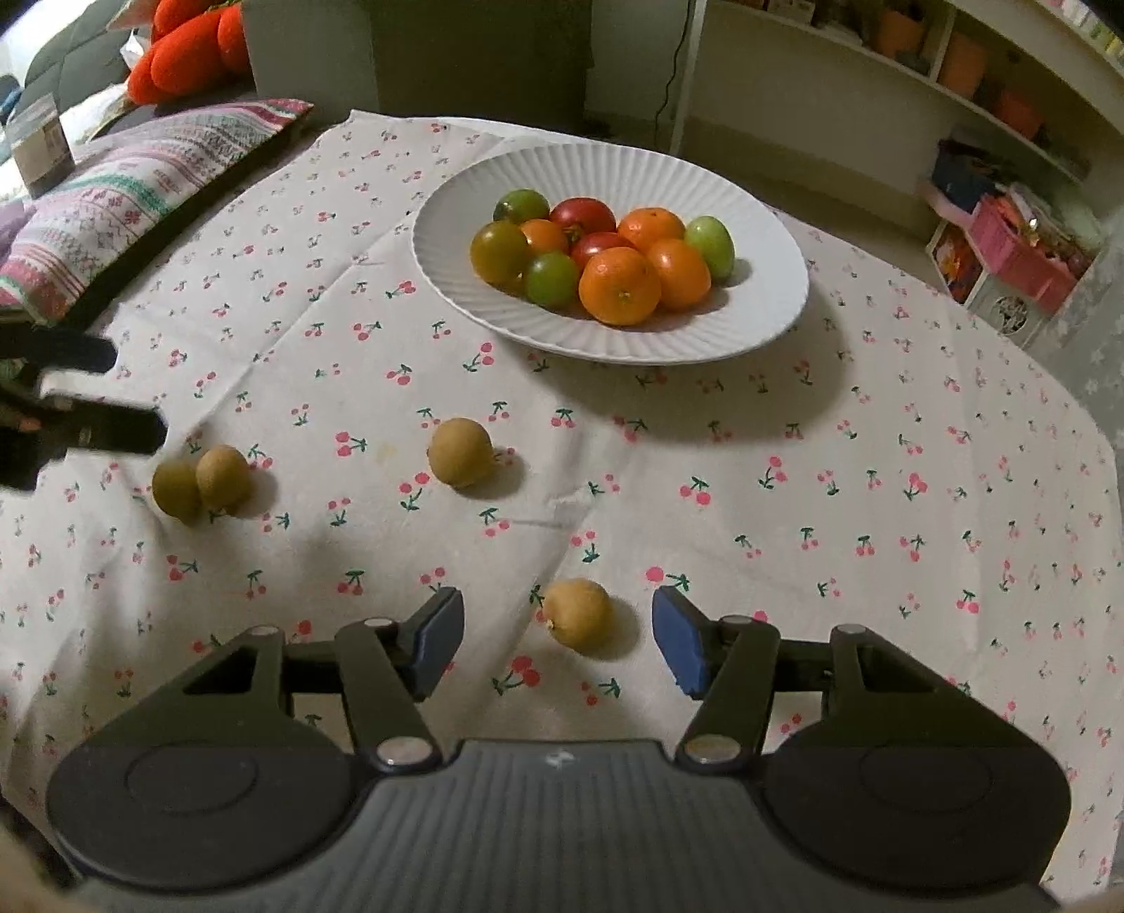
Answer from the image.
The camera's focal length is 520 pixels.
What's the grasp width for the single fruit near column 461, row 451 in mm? 27
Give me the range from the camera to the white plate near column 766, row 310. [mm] 231
